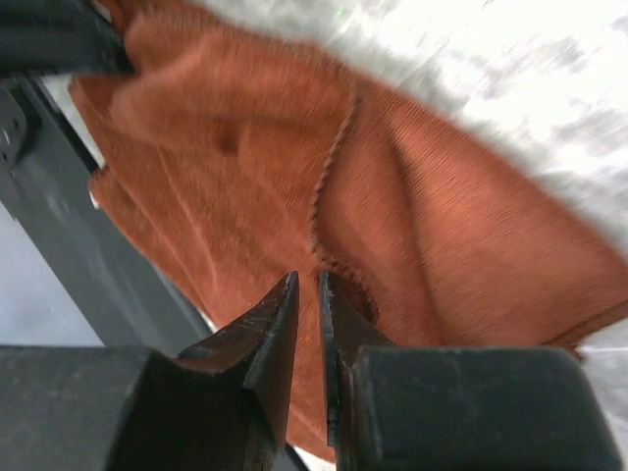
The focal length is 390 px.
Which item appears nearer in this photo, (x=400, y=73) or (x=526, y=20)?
(x=526, y=20)

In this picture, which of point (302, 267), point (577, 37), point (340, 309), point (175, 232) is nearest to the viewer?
point (340, 309)

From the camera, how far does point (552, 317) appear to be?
14.2cm

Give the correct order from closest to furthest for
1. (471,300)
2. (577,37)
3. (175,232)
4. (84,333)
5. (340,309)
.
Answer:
(340,309) < (577,37) < (471,300) < (175,232) < (84,333)

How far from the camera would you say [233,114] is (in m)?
0.160

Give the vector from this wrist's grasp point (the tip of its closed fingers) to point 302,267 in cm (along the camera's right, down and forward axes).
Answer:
(-0.4, -0.2, 4.2)

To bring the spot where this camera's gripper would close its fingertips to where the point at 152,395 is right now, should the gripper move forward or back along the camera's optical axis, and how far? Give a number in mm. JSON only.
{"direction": "back", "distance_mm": 114}

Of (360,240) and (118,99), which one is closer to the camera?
(360,240)

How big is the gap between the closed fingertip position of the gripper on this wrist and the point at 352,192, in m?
0.039

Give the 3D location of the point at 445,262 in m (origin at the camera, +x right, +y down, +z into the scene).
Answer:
(0.051, 0.012, 0.158)

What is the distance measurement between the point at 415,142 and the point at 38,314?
417 mm

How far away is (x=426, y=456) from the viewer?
29mm

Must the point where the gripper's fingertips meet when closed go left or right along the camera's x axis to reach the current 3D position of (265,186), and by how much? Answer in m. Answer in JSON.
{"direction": "left", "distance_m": 0.021}

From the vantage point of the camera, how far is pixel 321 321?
111mm

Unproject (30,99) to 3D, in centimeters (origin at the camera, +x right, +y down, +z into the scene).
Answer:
(-21.8, -10.1, 28.6)

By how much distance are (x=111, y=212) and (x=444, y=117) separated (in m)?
0.208

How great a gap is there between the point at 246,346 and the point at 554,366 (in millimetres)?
59

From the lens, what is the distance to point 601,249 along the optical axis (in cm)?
13.1

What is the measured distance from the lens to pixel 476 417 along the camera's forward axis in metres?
0.030

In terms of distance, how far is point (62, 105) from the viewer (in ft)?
0.889

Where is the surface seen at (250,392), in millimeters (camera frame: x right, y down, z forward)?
(-11, 25, 62)

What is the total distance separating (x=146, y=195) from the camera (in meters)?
0.227

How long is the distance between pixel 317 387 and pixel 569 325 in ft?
0.387

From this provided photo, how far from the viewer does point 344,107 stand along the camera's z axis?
14.4 cm

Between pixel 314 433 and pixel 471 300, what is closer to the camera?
pixel 471 300

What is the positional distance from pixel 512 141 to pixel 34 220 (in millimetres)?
372

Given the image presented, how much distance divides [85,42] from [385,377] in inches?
8.57
